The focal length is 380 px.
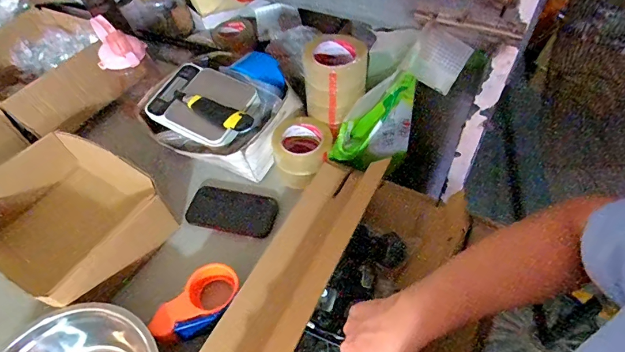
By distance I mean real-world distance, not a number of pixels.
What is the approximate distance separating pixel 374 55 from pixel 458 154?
10.24 inches

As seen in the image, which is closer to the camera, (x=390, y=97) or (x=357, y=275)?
(x=357, y=275)

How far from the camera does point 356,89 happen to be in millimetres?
716

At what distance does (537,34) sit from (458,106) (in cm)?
17.0

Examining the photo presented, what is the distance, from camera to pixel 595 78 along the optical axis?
52.9 centimetres

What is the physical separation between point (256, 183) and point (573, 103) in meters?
0.562

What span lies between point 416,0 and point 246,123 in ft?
1.155

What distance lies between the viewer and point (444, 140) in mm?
750

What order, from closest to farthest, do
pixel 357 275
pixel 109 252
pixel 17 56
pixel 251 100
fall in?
pixel 357 275, pixel 109 252, pixel 251 100, pixel 17 56

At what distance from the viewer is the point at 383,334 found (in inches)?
16.33

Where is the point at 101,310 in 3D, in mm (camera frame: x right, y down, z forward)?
(-303, 193, 549)

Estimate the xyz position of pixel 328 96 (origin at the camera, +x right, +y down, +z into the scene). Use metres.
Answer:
(0.030, -0.143, 0.691)

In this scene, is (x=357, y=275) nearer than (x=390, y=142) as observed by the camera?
Yes

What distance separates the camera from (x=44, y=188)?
75.7 cm

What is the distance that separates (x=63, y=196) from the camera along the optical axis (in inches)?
29.97

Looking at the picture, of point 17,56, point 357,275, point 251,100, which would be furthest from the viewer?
point 17,56

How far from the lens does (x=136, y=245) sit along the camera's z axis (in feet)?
2.142

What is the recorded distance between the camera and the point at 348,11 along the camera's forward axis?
0.650 metres

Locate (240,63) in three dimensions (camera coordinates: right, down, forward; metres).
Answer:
(-0.148, -0.229, 0.781)

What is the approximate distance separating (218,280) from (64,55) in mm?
810

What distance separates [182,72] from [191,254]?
0.386 meters

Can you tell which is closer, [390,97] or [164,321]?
[164,321]

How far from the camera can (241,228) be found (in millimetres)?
709
